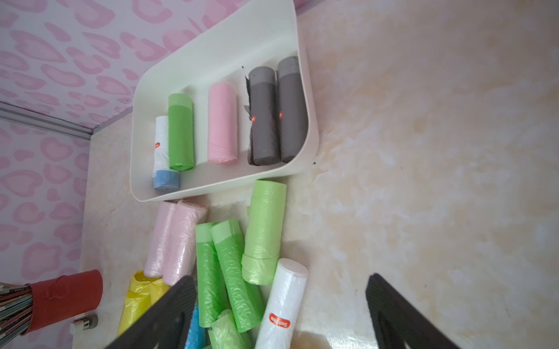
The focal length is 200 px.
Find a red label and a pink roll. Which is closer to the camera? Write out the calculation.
Red label: at (276, 320), depth ≈ 25.2 cm
Pink roll: at (222, 109), depth ≈ 33.6 cm
Compare the depths: 25.2 < 33.6
Closer: red label
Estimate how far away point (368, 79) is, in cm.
28.4
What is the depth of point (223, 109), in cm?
33.7
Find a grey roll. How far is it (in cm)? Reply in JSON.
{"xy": [293, 119], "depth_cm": 27.5}
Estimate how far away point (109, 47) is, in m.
0.409
